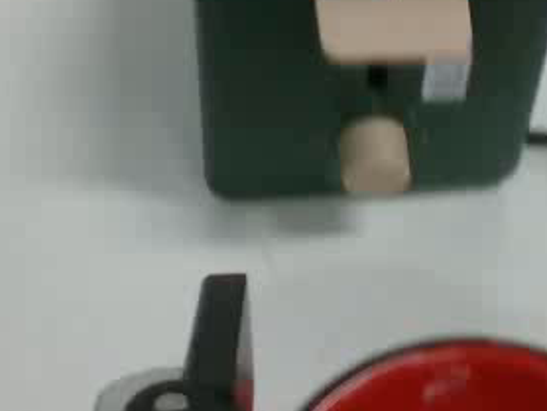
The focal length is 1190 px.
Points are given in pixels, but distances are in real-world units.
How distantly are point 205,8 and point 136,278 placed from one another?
140 millimetres

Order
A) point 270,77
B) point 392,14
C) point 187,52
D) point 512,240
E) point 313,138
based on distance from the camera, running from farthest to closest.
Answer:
point 187,52
point 512,240
point 313,138
point 270,77
point 392,14

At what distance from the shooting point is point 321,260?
50.0 cm

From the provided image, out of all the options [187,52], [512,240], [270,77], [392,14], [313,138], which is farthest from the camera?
[187,52]

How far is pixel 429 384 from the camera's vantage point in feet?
1.345

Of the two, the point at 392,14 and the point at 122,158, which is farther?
the point at 122,158

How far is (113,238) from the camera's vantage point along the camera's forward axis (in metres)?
0.504

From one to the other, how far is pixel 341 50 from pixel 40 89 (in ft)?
0.675

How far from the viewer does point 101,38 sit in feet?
1.836

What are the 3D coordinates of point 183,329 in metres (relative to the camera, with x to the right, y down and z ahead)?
(-0.036, 0.050, 0.483)

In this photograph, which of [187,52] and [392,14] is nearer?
[392,14]

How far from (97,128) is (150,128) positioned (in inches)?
0.93

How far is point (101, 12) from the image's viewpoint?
22.37 inches

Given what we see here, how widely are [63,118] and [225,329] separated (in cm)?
39.2

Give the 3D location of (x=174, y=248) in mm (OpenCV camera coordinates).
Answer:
(-42, 18, 502)

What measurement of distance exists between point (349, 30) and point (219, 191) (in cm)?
13.4

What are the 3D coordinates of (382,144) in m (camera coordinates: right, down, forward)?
(0.042, -0.023, 0.454)

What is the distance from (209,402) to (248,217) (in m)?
0.375

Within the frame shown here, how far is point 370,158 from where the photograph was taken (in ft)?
1.489

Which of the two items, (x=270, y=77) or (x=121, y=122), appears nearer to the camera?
(x=270, y=77)

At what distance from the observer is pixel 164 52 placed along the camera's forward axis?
0.556 metres

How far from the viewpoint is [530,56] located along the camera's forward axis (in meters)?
0.435

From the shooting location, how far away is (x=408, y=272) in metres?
0.498
